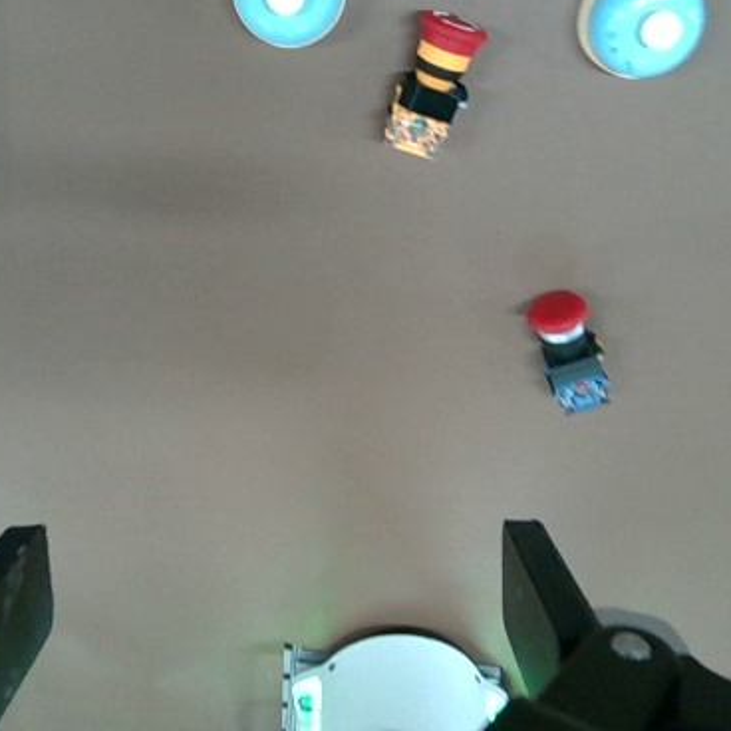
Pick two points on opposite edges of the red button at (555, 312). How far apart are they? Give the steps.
True size ≈ 3.7 cm
Endpoints: (529, 319), (587, 305)
Apparent size = √((587 - 529)² + (319 - 305)²) = 60 px
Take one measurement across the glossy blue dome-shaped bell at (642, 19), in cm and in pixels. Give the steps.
True size ≈ 6.4 cm
Endpoints: (579, 19), (704, 19)
Apparent size = 704 - 579 = 125 px
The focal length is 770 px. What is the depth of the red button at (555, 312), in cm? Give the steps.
Distance from the camera = focal length × true size / apparent size = 770 × 3.7 / 60 = 47.5 cm
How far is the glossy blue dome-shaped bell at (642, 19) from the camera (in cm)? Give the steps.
Distance from the camera = focal length × true size / apparent size = 770 × 6.4 / 125 = 39.4 cm
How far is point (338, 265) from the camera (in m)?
0.51
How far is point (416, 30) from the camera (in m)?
0.44
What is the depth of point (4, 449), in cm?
58.0
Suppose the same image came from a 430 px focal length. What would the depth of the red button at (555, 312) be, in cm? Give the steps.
Distance from the camera = focal length × true size / apparent size = 430 × 3.7 / 60 = 26.5 cm
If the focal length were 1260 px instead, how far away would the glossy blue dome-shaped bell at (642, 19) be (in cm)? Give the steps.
Distance from the camera = focal length × true size / apparent size = 1260 × 6.4 / 125 = 64.5 cm
